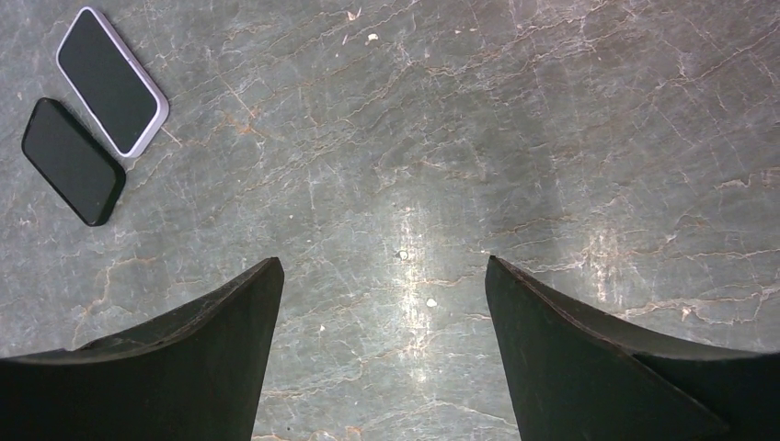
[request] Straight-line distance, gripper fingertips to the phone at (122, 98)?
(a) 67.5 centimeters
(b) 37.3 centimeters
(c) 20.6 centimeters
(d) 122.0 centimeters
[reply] b
